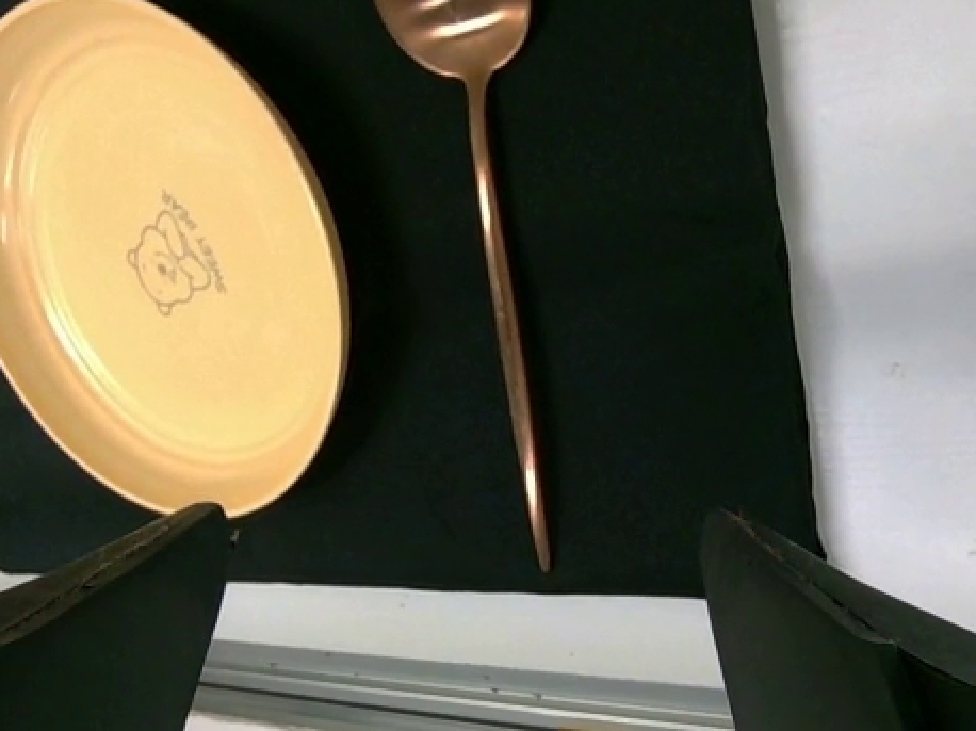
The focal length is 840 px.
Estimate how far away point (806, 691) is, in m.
0.10
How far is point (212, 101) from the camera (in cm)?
28.9
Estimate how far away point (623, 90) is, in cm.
23.5
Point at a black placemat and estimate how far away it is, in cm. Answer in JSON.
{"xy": [642, 222], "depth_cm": 24.7}
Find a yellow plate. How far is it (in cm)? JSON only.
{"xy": [150, 263], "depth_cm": 33.5}
